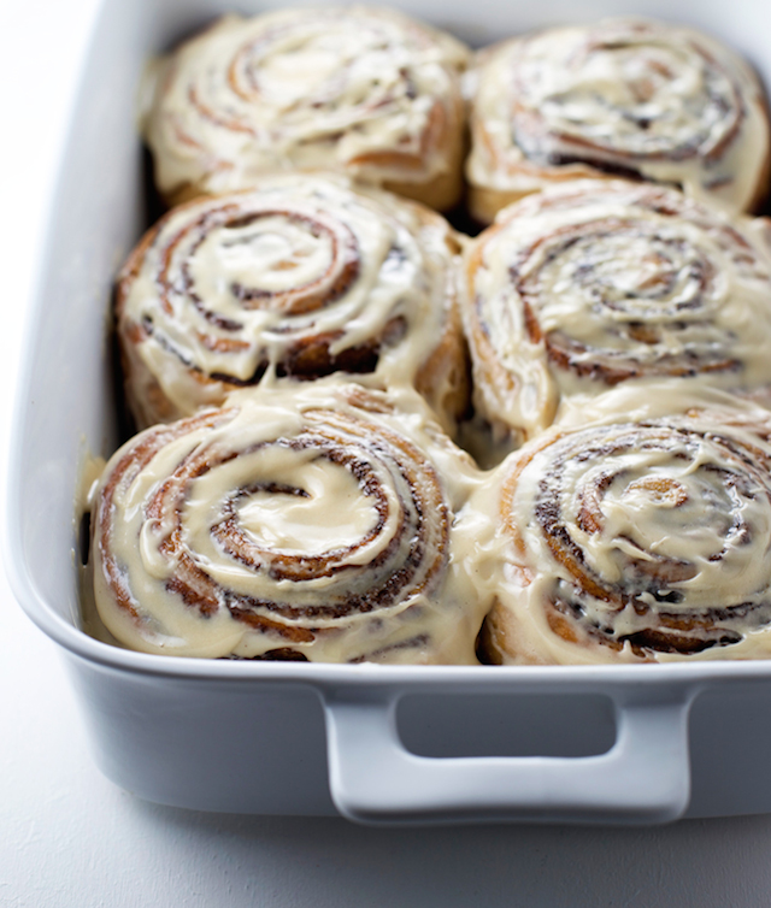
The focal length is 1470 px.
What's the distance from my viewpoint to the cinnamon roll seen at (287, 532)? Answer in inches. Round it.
Approximately 16 inches.

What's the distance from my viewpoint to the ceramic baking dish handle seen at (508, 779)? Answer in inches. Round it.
Approximately 14 inches.

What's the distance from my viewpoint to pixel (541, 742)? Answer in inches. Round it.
Approximately 15 inches.

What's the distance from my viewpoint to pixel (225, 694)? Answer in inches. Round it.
Approximately 14 inches.

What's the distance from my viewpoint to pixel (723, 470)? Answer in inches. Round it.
Approximately 17 inches.

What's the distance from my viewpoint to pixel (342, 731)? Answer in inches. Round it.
Approximately 14 inches.

